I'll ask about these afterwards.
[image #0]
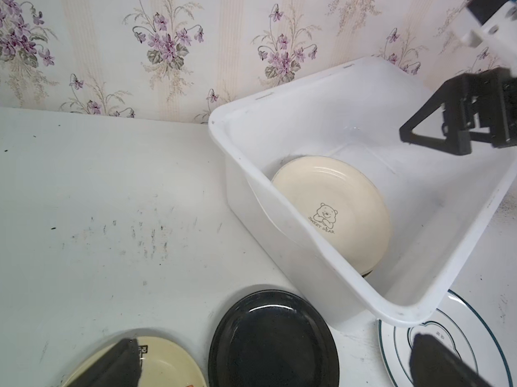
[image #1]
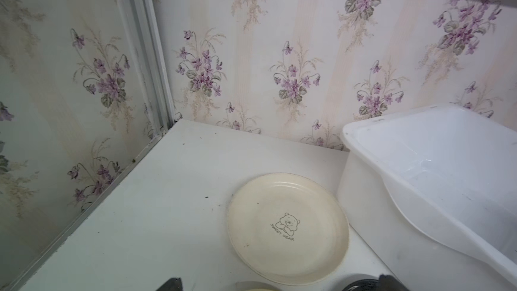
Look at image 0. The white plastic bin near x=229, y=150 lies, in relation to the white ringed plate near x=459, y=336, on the left side of it in the image.
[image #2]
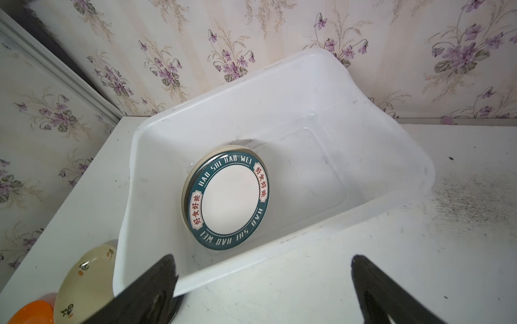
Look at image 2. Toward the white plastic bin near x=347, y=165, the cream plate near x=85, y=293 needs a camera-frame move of 0.56 meters right, 0.25 meters up and 0.01 meters back.
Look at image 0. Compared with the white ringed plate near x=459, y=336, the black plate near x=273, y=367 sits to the left in the photo.
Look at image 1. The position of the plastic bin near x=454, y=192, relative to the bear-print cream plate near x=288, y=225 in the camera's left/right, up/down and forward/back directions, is 0.40 meters right, 0.04 meters up and 0.13 meters forward.
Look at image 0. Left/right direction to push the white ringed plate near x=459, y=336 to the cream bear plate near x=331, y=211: left.
